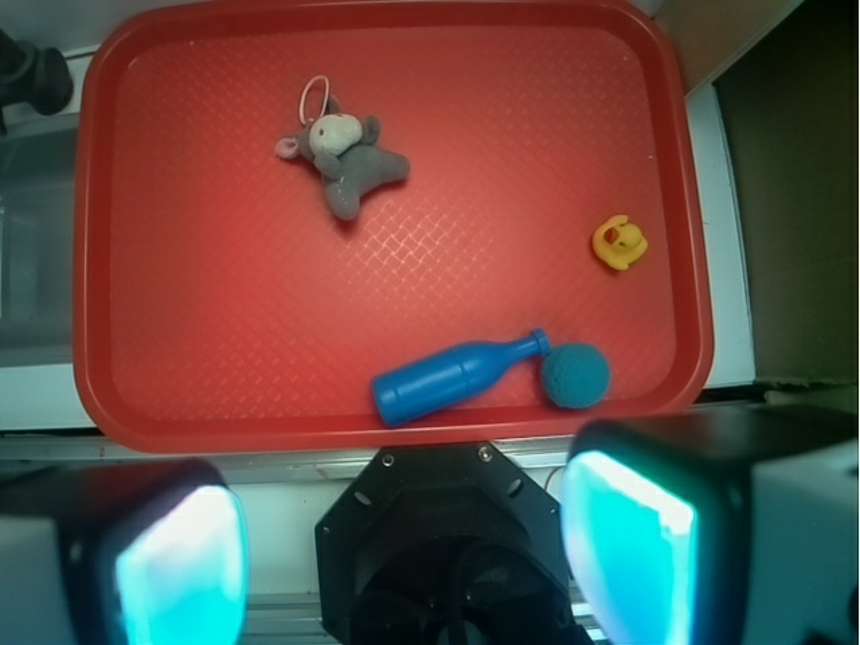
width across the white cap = white cap not visible
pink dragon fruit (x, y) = not in the image
